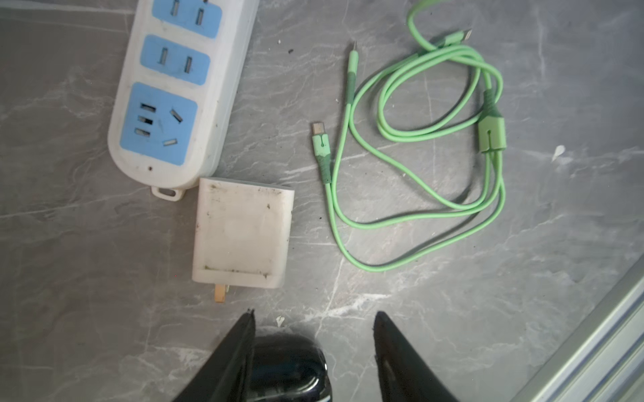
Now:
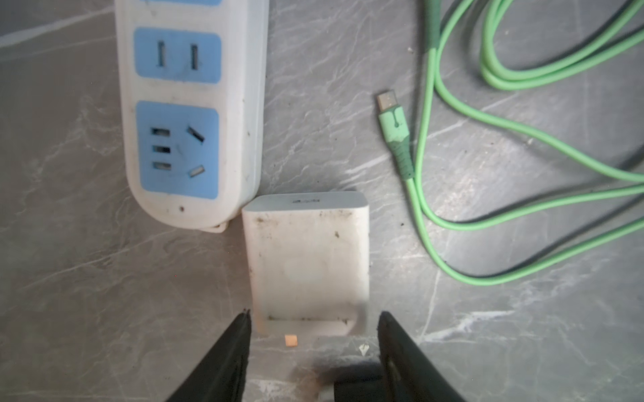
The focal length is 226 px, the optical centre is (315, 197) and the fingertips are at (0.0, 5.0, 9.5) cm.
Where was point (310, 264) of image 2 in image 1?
[245, 226]
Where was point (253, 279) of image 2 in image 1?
[198, 233]
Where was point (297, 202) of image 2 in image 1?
[244, 183]
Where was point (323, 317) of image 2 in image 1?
[248, 271]
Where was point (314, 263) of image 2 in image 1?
[249, 226]
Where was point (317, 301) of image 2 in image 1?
[246, 256]
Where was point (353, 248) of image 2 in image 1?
[278, 218]
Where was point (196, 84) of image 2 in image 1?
[185, 82]
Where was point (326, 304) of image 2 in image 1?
[252, 259]
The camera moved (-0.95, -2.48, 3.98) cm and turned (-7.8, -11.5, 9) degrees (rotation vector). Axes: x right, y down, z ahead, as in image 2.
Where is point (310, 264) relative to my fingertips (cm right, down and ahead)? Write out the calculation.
Same point in image 1: (245, 226)
Lens distortion: small
With the camera's turn undone = (245, 226) rotated by (7.8, 11.5, -9) degrees = (295, 201)
Disparity in y = 201 - 264 = -63 px
Pixels from centre = 201 - 197 = 4 px
Depth = (focal length * move down - pixels from centre * move ahead) / disparity = (226 * (-2.48) - 4 * 3.98) / (-63) = (-560.48 - 15.92) / (-63) = -576.4 / (-63) = 9.1 cm
Right of the camera ~ -0.2 cm
Down from the camera ~ 2.5 cm
From the fingertips = (right, down, depth) - fingertips = (-0.2, 2.5, 9.1) - (0.0, 5.0, 9.5) = (-0.2, -2.5, -0.4) cm
Is that point where the fingertips would close? no
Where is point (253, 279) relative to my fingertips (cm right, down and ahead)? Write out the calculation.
Same point in image 1: (198, 233)
Lens distortion: small
With the camera's turn undone = (198, 233) rotated by (7.8, 11.5, -9) degrees = (256, 213)
Disparity in y = 213 - 279 = -66 px
Pixels from centre = 213 - 197 = 16 px
Depth = (focal length * move down - pixels from centre * move ahead) / disparity = (226 * (-2.48) - 16 * 3.98) / (-66) = (-560.48 - 63.68) / (-66) = -624.16 / (-66) = 9.5 cm
Right of the camera ~ -2.6 cm
Down from the camera ~ 3.2 cm
From the fingertips = (right, down, depth) - fingertips = (-2.6, 3.2, 9.5) - (0.0, 5.0, 9.5) = (-2.6, -1.8, 0.0) cm
Is that point where the fingertips would close? maybe
